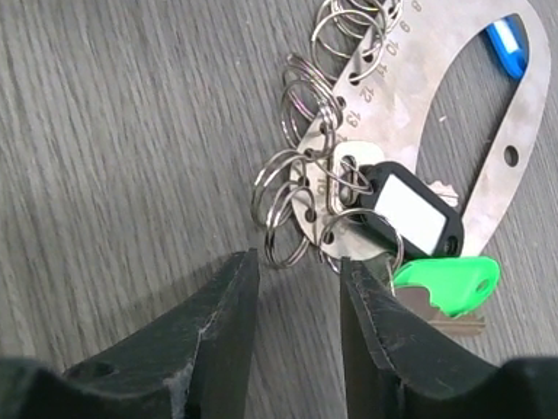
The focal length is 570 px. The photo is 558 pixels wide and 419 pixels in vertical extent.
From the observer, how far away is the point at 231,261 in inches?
5.50

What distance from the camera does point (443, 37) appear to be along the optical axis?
194 millimetres

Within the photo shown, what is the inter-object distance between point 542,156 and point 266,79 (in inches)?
4.80

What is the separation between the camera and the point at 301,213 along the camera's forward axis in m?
0.161

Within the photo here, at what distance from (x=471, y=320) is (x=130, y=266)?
0.364 feet

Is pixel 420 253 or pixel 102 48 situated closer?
pixel 102 48

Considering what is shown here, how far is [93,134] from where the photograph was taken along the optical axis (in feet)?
0.463

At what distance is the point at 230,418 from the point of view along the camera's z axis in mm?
102

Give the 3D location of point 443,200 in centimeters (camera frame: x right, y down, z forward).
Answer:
(5.3, -0.3, 18.0)

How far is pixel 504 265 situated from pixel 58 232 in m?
0.148

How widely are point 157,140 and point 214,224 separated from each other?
0.026 metres

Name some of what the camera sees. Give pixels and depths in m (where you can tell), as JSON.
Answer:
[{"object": "green key", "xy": [449, 281], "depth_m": 0.169}, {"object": "end rings", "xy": [286, 211]}]

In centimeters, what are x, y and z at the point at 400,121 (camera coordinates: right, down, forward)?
(3.9, -2.8, 18.1)

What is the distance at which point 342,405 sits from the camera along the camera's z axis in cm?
15.9

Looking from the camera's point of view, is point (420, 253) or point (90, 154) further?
point (420, 253)

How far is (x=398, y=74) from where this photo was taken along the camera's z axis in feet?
0.598

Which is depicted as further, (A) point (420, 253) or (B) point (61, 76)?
(A) point (420, 253)

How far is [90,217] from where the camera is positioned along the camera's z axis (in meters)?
0.138
